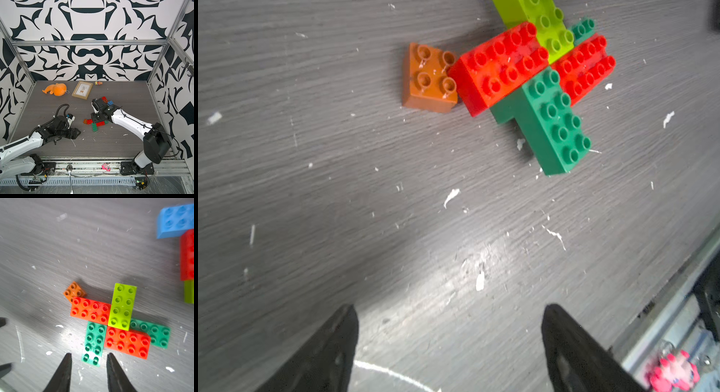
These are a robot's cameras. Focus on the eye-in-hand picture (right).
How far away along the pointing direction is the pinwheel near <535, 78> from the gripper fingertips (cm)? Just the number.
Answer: 10.9
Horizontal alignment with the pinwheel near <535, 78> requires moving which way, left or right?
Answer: right
